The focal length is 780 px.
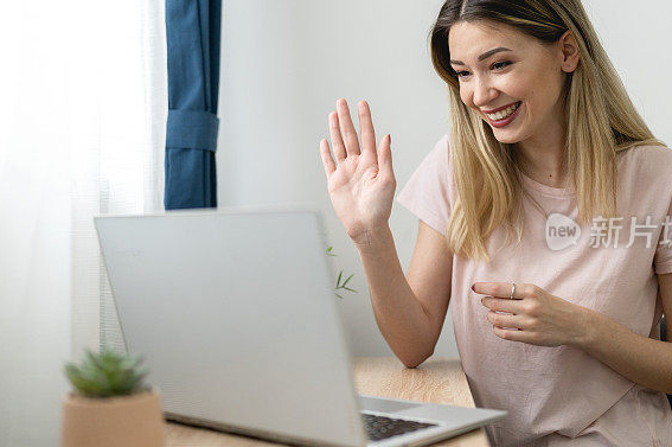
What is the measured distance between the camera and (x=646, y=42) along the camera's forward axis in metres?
1.89

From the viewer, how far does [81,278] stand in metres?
1.04

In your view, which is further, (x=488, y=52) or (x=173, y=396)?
(x=488, y=52)

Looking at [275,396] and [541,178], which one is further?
[541,178]

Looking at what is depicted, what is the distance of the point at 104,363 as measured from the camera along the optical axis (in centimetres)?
68

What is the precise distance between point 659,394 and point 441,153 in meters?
0.57

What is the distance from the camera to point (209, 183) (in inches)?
61.1

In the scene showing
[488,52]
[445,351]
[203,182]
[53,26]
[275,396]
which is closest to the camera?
[275,396]

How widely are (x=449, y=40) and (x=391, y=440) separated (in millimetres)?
791

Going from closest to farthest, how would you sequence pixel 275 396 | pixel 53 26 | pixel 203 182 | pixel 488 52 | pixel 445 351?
pixel 275 396
pixel 53 26
pixel 488 52
pixel 203 182
pixel 445 351

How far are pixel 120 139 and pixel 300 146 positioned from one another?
0.77 m

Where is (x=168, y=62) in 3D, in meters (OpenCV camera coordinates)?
(-0.31, -0.30, 1.45)

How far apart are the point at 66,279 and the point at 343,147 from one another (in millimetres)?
440

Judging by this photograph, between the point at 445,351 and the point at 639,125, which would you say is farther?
the point at 445,351

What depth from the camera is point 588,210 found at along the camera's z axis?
1292 millimetres

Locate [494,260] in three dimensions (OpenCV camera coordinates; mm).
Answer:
(274, 64, 1339)

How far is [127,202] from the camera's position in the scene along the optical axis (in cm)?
125

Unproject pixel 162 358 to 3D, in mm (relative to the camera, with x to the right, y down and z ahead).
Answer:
(-197, 154, 882)

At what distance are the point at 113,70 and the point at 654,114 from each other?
131 centimetres

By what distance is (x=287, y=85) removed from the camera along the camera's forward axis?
1.96m

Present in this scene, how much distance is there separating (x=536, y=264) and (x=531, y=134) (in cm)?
22

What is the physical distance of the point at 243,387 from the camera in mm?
818

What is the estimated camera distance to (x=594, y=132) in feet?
4.35
